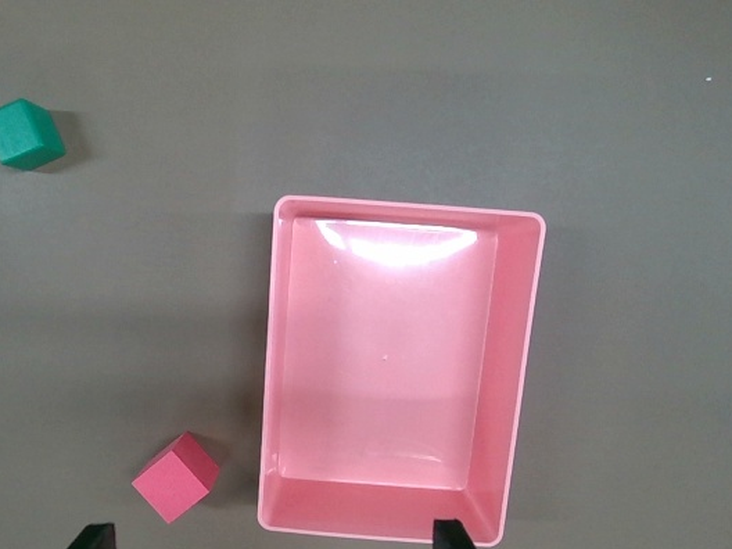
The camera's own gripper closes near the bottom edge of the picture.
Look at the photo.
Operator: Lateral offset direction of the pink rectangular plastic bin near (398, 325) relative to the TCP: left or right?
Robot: right
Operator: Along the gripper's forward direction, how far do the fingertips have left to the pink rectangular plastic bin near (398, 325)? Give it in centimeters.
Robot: around 42.6 cm
